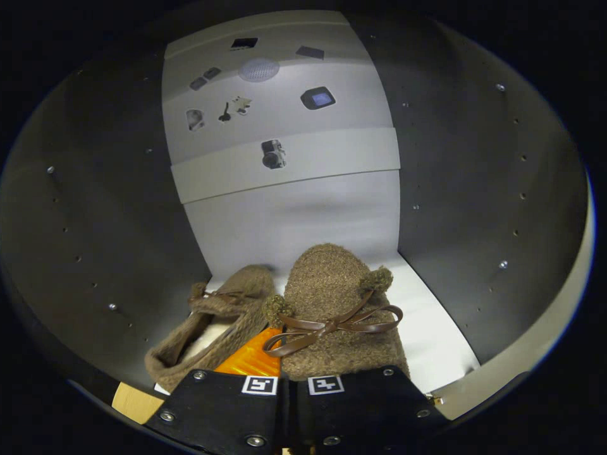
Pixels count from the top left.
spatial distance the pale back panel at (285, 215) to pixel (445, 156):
222 millimetres
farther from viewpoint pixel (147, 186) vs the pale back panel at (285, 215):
The pale back panel at (285, 215)
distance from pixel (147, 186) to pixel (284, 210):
192 millimetres
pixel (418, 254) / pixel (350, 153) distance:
181 millimetres
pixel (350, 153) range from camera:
258 millimetres
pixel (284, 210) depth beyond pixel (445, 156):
134 millimetres
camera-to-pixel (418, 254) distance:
249 millimetres
